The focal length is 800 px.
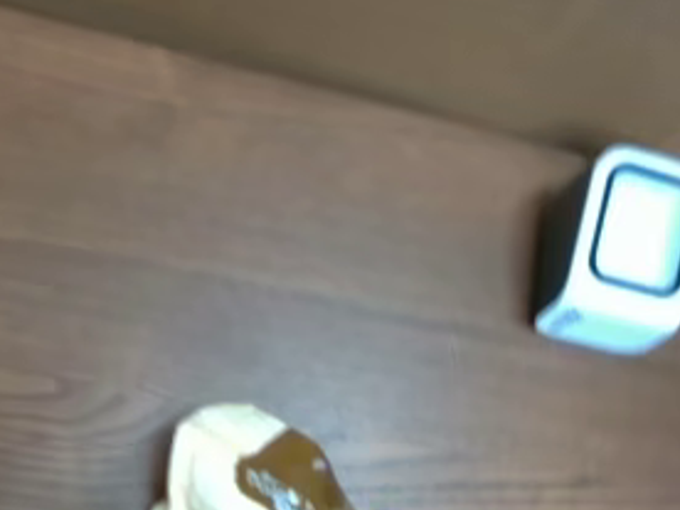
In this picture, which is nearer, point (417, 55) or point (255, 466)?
point (255, 466)

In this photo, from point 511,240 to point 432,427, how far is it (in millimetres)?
160

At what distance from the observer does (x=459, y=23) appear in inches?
21.57

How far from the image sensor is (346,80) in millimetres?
621

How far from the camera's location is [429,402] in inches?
21.83

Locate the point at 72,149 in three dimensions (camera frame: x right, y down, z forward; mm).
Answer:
(-185, -73, 545)

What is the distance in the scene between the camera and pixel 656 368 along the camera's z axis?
2.013 ft

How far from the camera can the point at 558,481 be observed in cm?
56.1

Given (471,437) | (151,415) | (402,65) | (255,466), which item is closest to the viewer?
(255,466)

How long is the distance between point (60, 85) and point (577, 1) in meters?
0.354

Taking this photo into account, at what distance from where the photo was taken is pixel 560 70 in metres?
0.579

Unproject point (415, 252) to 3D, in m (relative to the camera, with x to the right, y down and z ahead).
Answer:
(0.054, -0.002, 0.591)

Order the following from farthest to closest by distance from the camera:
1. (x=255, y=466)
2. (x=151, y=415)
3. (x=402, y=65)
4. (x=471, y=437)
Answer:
(x=402, y=65) > (x=471, y=437) > (x=151, y=415) > (x=255, y=466)

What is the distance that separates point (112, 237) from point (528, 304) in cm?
30.5

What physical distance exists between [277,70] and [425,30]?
121 mm

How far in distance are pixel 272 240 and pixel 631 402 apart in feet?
0.950

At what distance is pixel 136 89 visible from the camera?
1.882 feet

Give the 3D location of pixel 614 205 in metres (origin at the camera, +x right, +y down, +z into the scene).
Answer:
(0.185, -0.033, 0.552)

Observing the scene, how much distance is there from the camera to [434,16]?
543 millimetres

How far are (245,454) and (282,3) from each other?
0.304 meters

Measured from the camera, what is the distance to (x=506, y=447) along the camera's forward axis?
559mm

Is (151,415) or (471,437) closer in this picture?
(151,415)

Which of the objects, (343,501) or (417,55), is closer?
(343,501)
